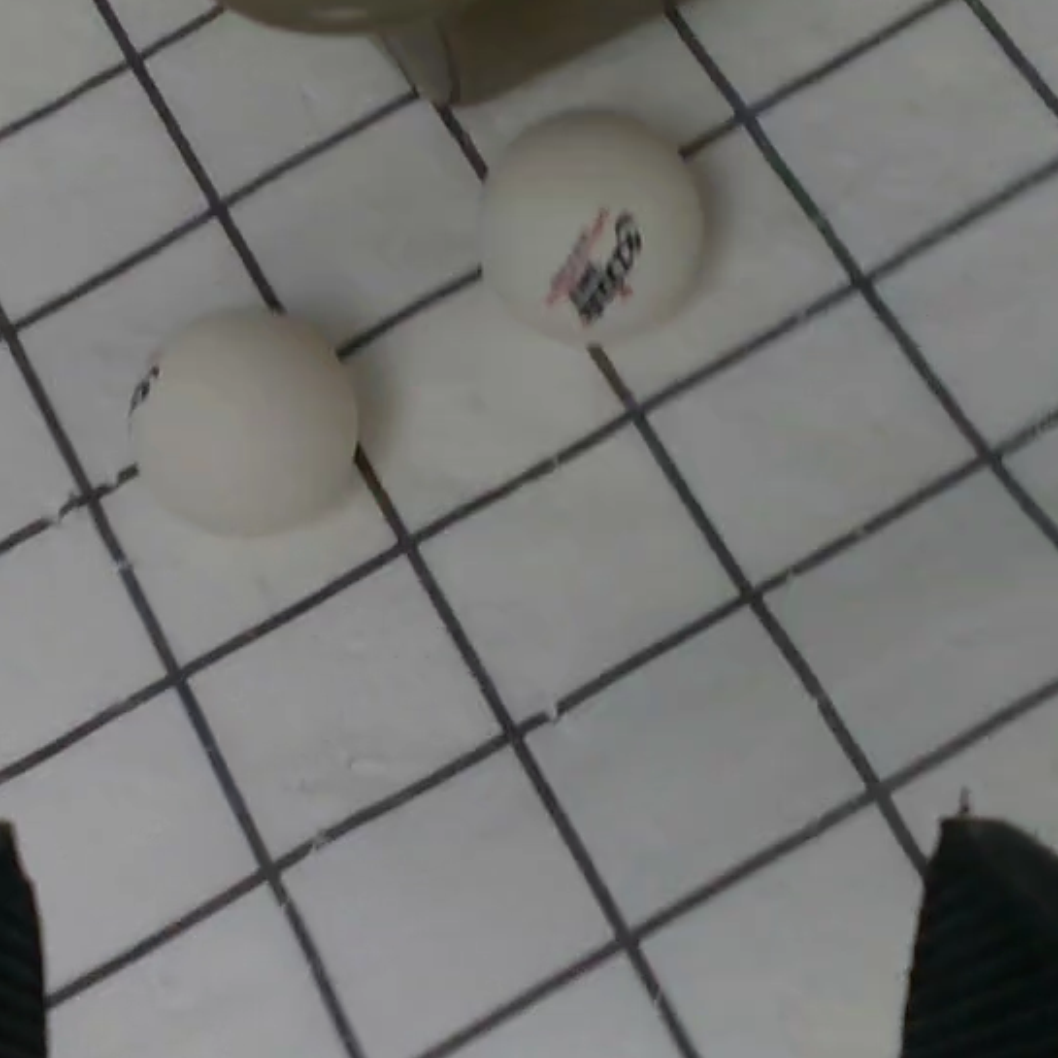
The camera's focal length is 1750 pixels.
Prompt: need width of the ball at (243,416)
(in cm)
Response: 3.9

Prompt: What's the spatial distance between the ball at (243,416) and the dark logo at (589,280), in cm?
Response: 6.4

